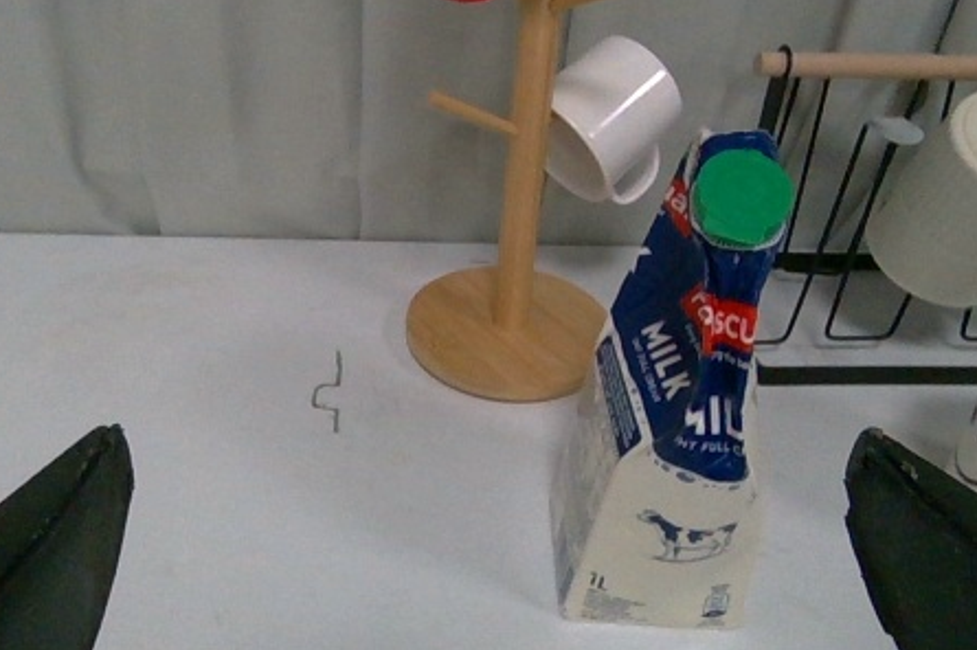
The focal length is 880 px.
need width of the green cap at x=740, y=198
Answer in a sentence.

Width-wise, the green cap at x=740, y=198 comes in at 3.0 centimetres.

